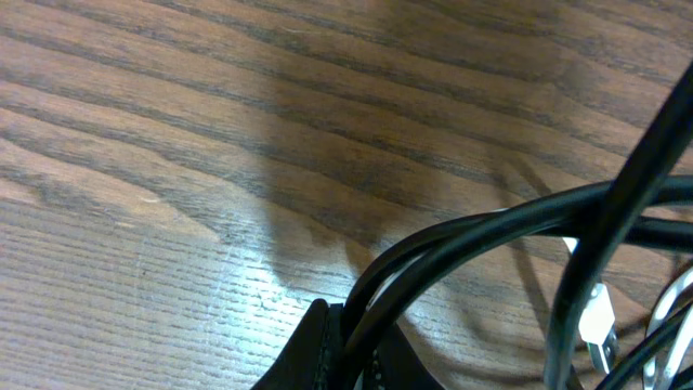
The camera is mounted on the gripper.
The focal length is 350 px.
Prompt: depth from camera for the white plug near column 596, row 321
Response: 118 mm.

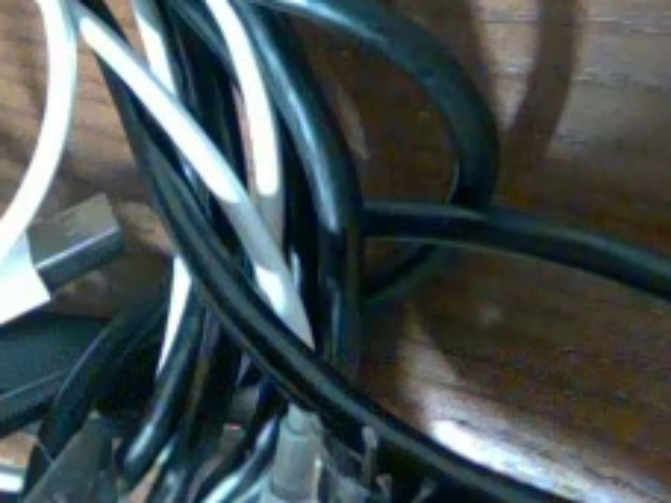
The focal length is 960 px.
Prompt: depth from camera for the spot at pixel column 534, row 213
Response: 106 mm.

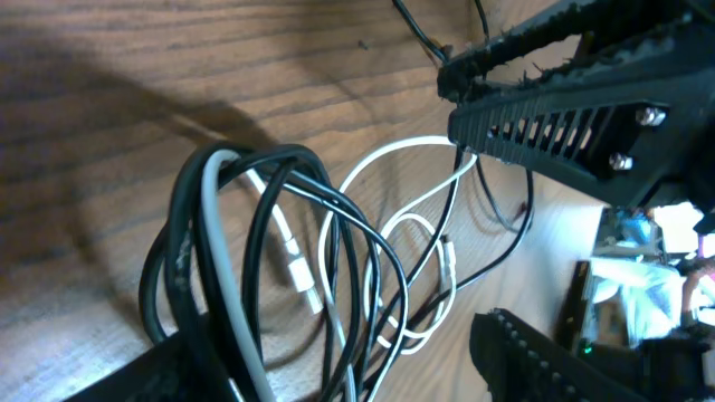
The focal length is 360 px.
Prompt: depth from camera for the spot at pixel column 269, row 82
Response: 174 mm.

